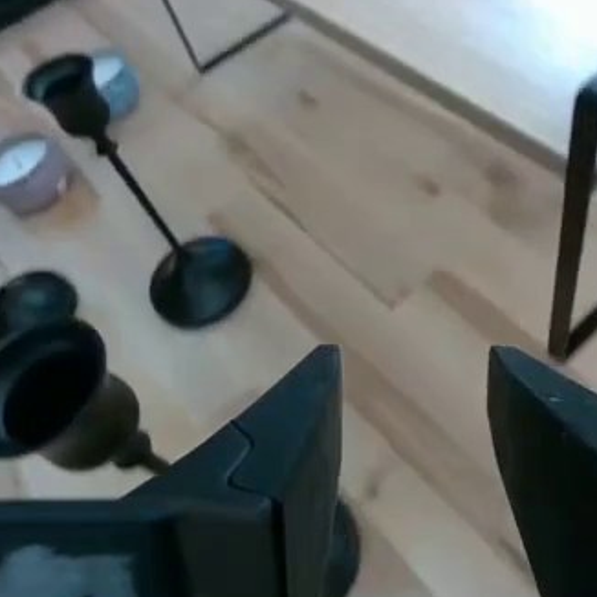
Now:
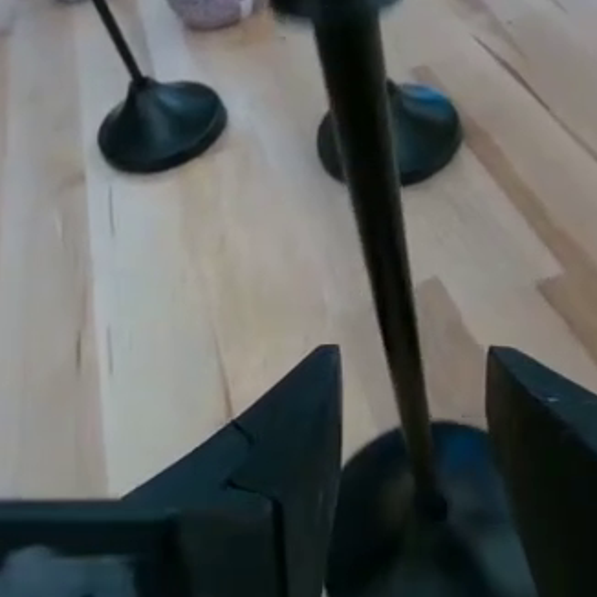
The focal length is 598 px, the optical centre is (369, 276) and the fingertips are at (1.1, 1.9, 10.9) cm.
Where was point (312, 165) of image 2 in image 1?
[152, 321]
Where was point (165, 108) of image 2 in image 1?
[28, 305]
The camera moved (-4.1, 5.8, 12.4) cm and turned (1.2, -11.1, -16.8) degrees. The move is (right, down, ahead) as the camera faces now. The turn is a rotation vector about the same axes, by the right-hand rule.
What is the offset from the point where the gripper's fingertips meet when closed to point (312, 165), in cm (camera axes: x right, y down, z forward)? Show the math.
Same point in image 1: (152, 321)
Lens distortion: small
Without the rotation = (152, 321) rotated by (-1.2, 11.1, 16.8) degrees = (269, 286)
Shift in y = 286 - 165 = 121 px
Pixels from centre = 286 - 276 = 10 px
Depth = (focal length * move down - pixels from centre * move ahead) / shift = (598 * 5.8 - 10 * 12.4) / 121 = (3468.4 - 124) / 121 = 3344.4 / 121 = 27.6 cm
Right of the camera = (x - centre x) * depth / focal length = (312 - 369) * 27.6 / 598 = -2.6 cm
Down from the camera = (y - centre y) * depth / focal length = (165 - 276) * 27.6 / 598 = -5.1 cm
From the fingertips = (right, down, depth) - fingertips = (-2.6, -5.1, 27.6) - (1.1, 1.9, 10.9) = (-3.7, -7.0, 16.7) cm
Between the fingers? no
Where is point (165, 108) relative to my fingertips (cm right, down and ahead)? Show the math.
Same point in image 1: (28, 305)
Lens distortion: small
Without the rotation = (28, 305) rotated by (-1.2, 11.1, 16.8) degrees = (170, 239)
Shift in y = 239 - 108 = 131 px
Pixels from centre = 239 - 276 = -37 px
Depth = (focal length * move down - pixels from centre * move ahead) / shift = (598 * 5.8 - (-37) * 12.4) / 131 = (3468.4 - (-458.8)) / 131 = 3927.2 / 131 = 30.0 cm
Right of the camera = (x - centre x) * depth / focal length = (165 - 369) * 30.0 / 598 = -10.2 cm
Down from the camera = (y - centre y) * depth / focal length = (108 - 276) * 30.0 / 598 = -8.4 cm
From the fingertips = (right, down, depth) - fingertips = (-10.2, -8.4, 30.0) - (1.1, 1.9, 10.9) = (-11.3, -10.3, 19.1) cm
Between the fingers? no
